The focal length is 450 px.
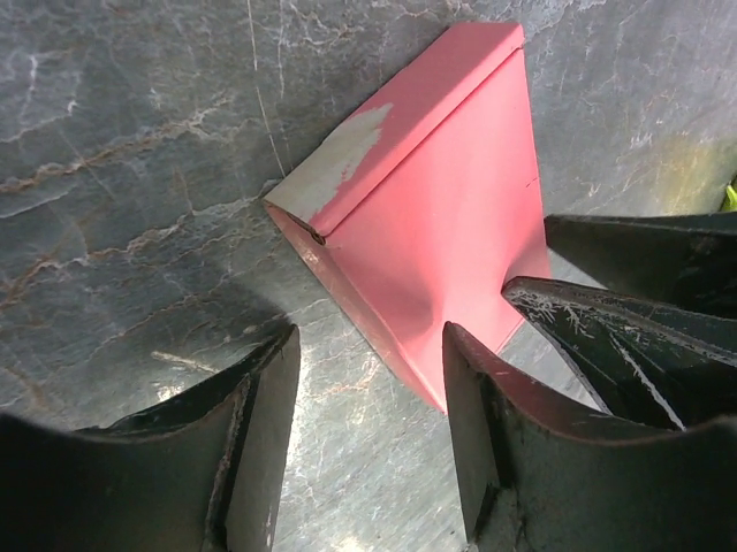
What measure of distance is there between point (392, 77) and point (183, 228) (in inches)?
2.86

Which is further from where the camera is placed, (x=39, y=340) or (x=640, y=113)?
(x=640, y=113)

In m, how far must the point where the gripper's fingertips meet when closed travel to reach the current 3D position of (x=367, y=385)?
0.055

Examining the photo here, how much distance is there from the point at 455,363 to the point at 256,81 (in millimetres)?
88

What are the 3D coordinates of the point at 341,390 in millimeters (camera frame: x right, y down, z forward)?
(-14, 46, 185)

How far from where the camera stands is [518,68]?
127 mm

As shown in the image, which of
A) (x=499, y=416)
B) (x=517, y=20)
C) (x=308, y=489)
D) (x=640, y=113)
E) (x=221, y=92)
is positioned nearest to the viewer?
(x=499, y=416)

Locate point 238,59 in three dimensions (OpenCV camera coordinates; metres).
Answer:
(-0.031, -0.049, 0.101)

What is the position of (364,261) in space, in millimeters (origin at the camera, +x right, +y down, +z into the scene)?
(-3, -4, 119)

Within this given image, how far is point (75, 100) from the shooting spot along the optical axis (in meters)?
0.085

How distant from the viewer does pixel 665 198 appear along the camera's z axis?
0.361m

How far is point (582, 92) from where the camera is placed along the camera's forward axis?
8.05 inches

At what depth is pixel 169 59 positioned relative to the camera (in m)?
0.092

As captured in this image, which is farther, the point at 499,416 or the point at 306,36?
the point at 306,36

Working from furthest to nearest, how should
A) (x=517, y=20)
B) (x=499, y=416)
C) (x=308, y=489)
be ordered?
(x=308, y=489), (x=517, y=20), (x=499, y=416)

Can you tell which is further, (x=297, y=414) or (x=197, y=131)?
(x=297, y=414)

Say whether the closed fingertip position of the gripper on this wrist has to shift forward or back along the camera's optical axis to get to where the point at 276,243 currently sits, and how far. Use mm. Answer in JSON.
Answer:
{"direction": "back", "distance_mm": 18}

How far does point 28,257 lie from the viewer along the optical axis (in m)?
0.092

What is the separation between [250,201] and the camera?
0.392 feet

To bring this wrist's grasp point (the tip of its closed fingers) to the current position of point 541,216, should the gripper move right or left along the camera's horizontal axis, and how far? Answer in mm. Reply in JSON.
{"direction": "right", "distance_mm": 66}

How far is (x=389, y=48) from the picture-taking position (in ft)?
0.415

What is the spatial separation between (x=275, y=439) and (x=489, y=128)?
0.102 meters

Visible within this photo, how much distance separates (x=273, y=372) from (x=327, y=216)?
4.0 cm

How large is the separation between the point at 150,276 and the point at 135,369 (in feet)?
0.091

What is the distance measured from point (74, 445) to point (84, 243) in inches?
2.75

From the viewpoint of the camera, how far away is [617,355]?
6.58 inches

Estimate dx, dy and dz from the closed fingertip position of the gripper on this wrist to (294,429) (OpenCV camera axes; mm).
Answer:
(-29, 40, 27)
